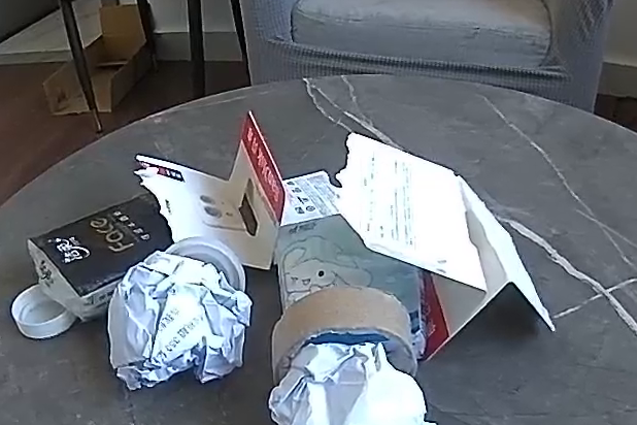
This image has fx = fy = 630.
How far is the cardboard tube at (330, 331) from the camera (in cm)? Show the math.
True span ≈ 4.7 cm
Edges: (272, 334), (410, 329)
Apparent span = √((410 − 272)² + (334 − 329)²) = 138 px
Depth = focal length × true span ÷ apparent span = 630 × 4.7 ÷ 138 = 21.5 cm
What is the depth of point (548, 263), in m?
0.279
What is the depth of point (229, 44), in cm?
183.5
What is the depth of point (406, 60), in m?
1.057
